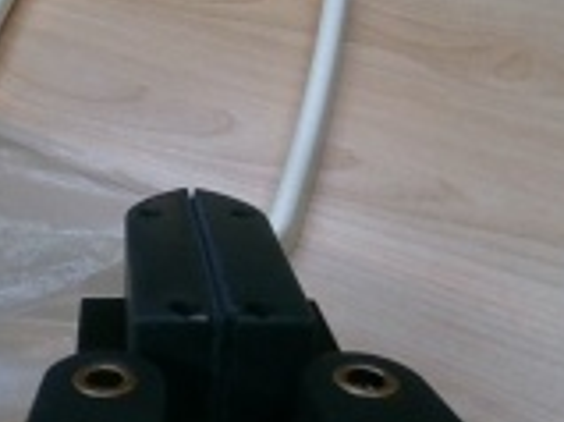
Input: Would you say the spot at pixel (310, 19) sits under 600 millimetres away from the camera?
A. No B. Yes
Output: B
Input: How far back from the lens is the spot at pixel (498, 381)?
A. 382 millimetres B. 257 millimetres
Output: B
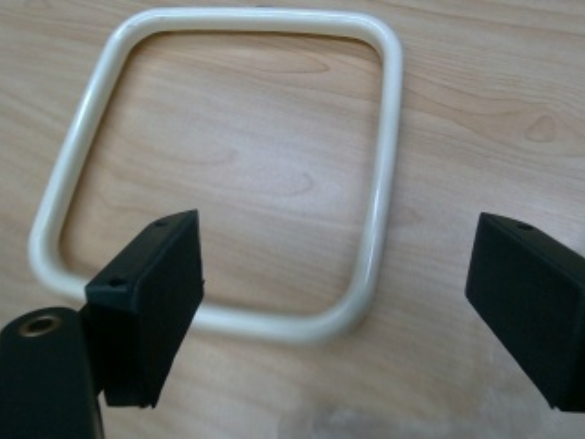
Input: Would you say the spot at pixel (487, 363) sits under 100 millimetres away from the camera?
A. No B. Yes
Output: A
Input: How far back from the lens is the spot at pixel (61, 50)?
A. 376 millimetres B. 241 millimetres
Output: B
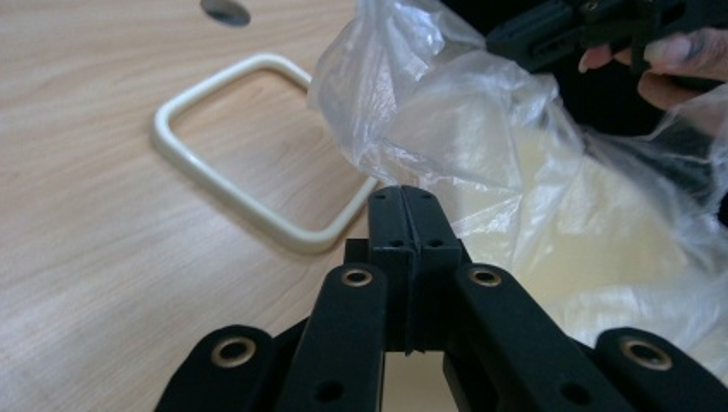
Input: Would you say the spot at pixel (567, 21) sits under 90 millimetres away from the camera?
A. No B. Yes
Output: A
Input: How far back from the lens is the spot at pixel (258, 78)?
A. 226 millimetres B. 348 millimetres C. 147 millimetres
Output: B
